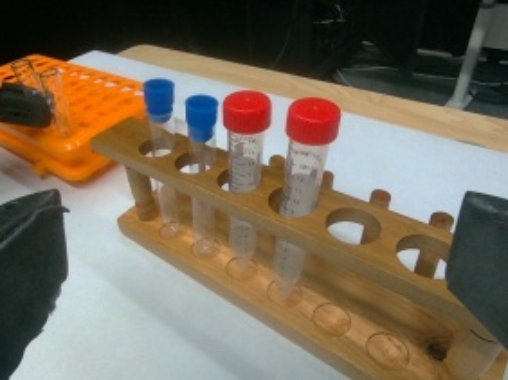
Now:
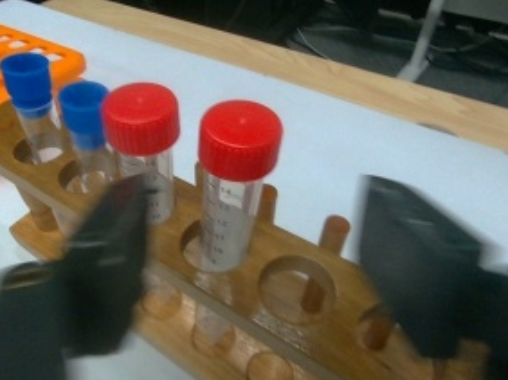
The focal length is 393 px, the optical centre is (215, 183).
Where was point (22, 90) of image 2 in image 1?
[157, 102]
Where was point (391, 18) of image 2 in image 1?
[431, 57]
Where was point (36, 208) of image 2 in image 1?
[142, 200]
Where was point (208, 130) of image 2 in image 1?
[294, 113]
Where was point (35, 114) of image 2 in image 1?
[160, 120]
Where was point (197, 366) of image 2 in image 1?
[273, 313]
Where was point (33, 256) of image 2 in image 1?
[133, 241]
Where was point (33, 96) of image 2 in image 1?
[163, 106]
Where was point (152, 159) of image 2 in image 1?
[254, 137]
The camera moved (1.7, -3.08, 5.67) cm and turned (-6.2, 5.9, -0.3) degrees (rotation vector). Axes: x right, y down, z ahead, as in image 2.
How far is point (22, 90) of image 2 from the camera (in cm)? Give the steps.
In image 1: (157, 102)
Lens distortion: small
Corrected for the turn = (157, 102) rotated by (6.2, -5.9, 0.3) degrees = (113, 54)
Disparity in x = 113 - 22 = 91 px
Pixels from centre = 113 - 215 = -102 px
Depth = (focal length * move right - pixels from centre * move ahead) / disparity = (393 * 1.7 - (-102) * 5.67) / 91 = (668.1 - (-578.34)) / 91 = 1246.44 / 91 = 13.7 cm
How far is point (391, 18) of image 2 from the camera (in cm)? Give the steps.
In image 1: (431, 57)
Lens distortion: small
Corrected for the turn = (431, 57) rotated by (6.2, -5.9, 0.3) degrees = (389, 17)
Disparity in x = 389 - 391 = -2 px, too small to triangulate
Depth: about 193.0 cm
